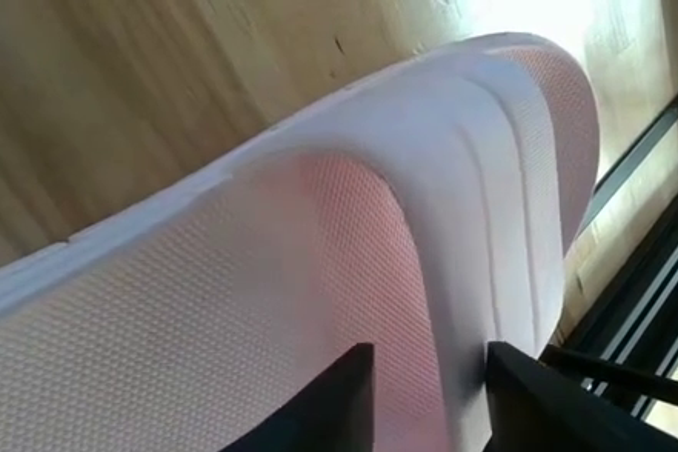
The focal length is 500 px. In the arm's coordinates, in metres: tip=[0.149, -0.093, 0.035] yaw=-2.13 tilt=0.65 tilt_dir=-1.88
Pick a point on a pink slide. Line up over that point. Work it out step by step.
Pink slide: at (375, 229)
Going straight down, the gripper lands at: (438, 362)
Gap right in the picture ≈ 0.007 m (as if seen from straight overhead; perspective puts the point's pixel left of the landing spot)
Gap up in the picture ≈ 0.026 m
Picture right, in the arm's axes = (cos(yaw), sin(yaw)) = (cos(-2.13), sin(-2.13)) = (-0.531, -0.848)
Picture up, in the arm's axes = (-sin(yaw), cos(yaw)) = (0.848, -0.531)
Move = gap right * picture right + gap up * picture up = 0.007 * (-0.531, -0.848) + 0.026 * (0.848, -0.531) = (0.018, -0.020) m
Goal = tip + move = (0.149, -0.093) + (0.018, -0.020) = (0.167, -0.113) m
Distance to move = sqrt(0.018^2 + (-0.020)^2) = 0.027 m
Lined up before the move (within 0.02 m)? 0.027 >= 0.02, so no
